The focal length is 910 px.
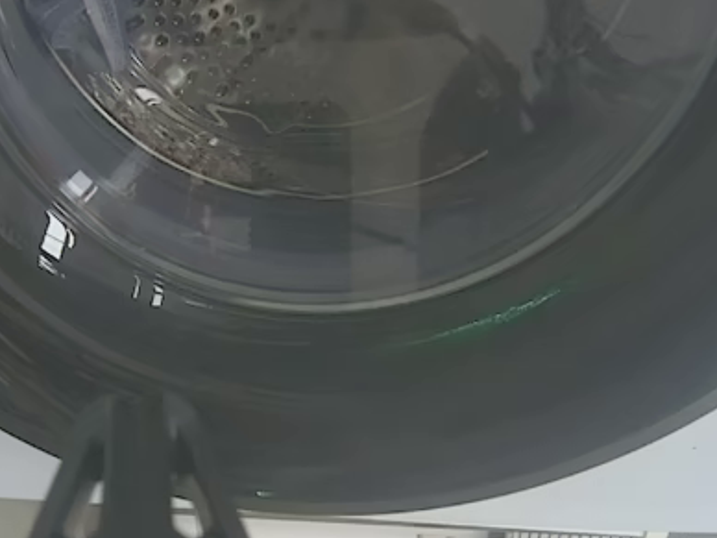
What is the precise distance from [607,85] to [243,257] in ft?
0.513

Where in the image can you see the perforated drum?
(200, 10)

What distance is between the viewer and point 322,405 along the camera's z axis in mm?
385

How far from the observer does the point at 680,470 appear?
45.1cm

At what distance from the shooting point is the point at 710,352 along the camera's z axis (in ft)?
1.194

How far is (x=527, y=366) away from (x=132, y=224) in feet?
0.564

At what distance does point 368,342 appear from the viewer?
1.263 ft

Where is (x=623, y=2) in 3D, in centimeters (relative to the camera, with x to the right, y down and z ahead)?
(9.1, -9.4, 33.9)

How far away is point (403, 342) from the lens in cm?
38.4

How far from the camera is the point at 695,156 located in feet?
1.127

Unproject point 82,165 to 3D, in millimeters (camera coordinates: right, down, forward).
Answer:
(-117, -45, 373)

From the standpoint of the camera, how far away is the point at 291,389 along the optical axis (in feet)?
1.259

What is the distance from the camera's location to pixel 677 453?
44.5cm

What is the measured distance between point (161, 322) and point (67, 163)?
79 millimetres
